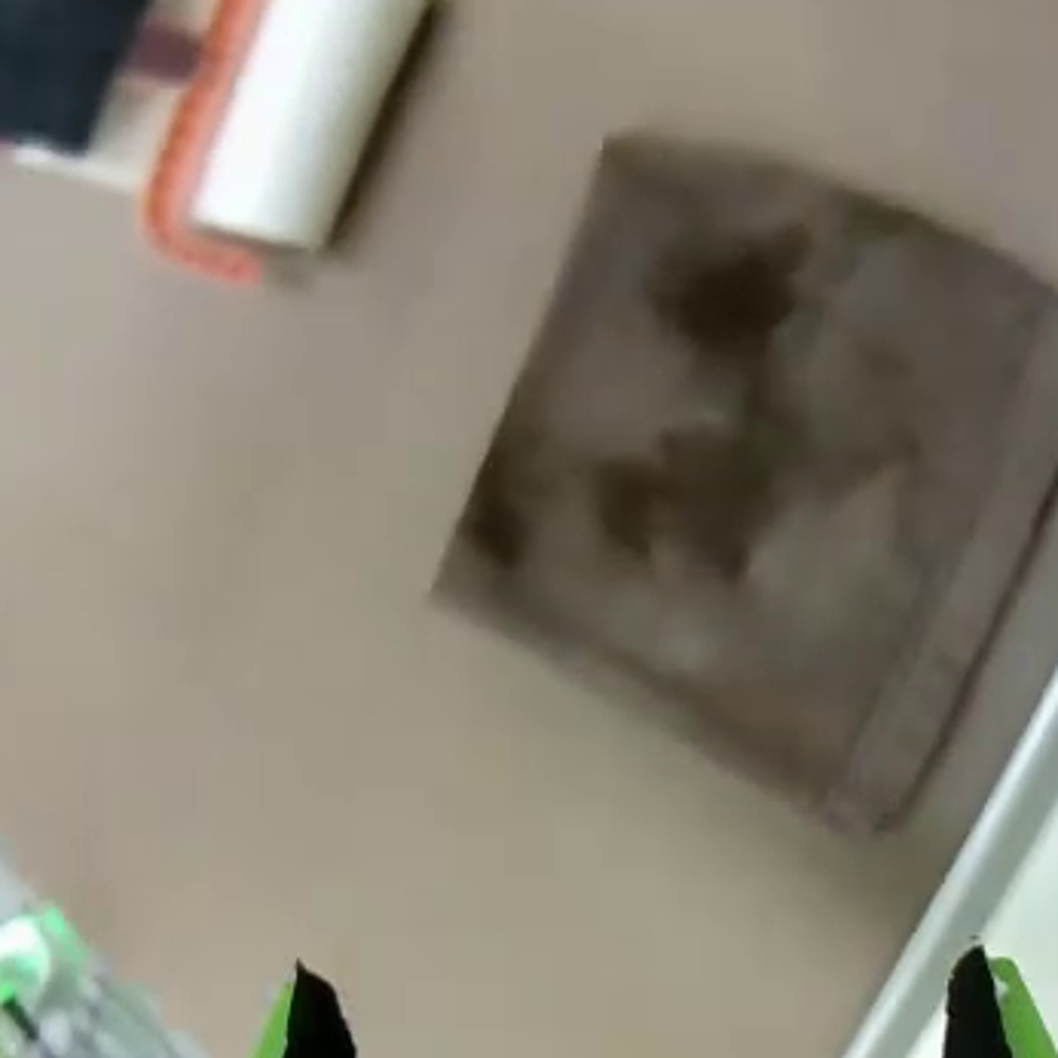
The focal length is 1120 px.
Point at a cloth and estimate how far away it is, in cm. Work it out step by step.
Position in the image: (772, 518)
Opposite edges: (657, 697), (886, 203)
Size in pixels = sqrt((886 - 657)^2 + (697 - 203)^2) = 544 px
Actual size: about 15.7 cm
Distance from the camera = focal length * actual size / size in pixels = 1120 * 15.7 / 544 = 32.3 cm
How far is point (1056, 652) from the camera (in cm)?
28.8
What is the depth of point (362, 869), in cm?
39.9
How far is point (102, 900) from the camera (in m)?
0.47
